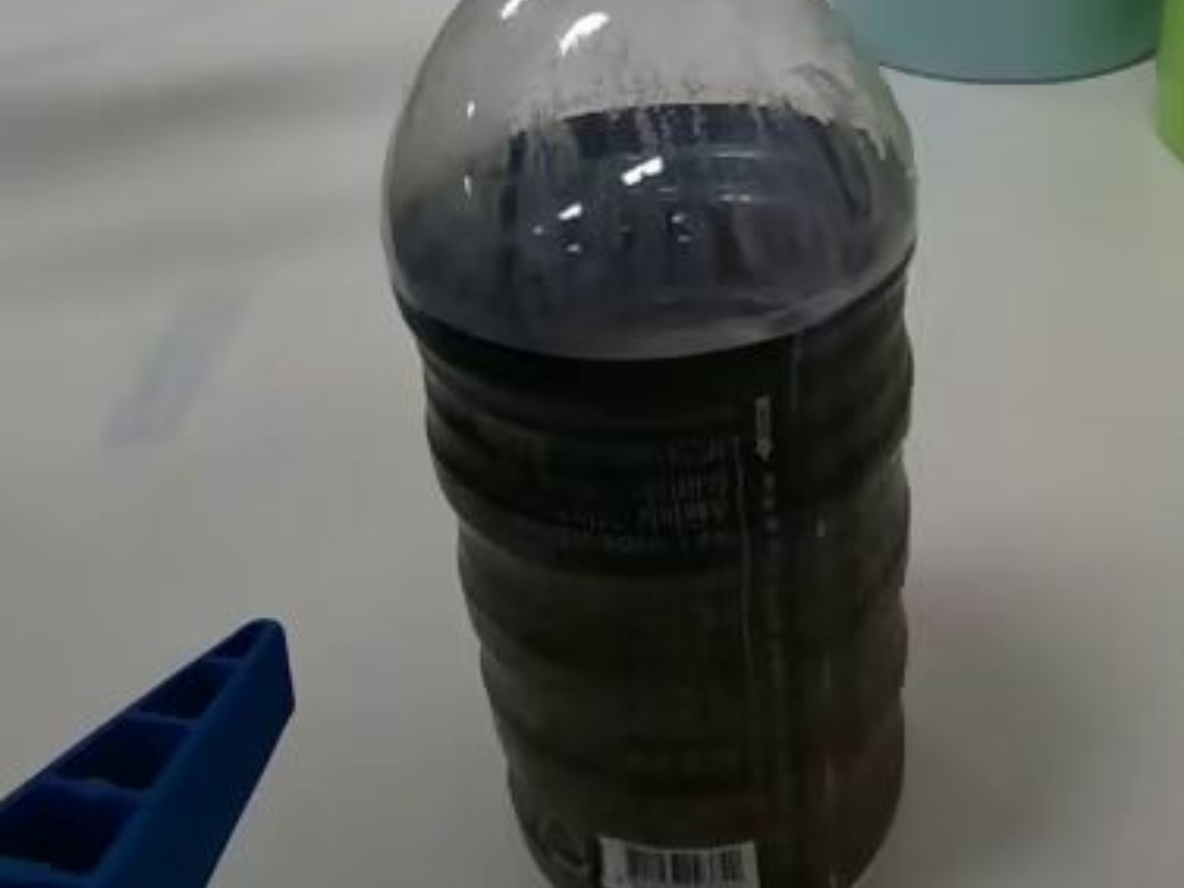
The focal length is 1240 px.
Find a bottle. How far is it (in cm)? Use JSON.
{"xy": [645, 246], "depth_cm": 13.2}
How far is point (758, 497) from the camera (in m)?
0.15
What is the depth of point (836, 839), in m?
0.19
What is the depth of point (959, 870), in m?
0.21
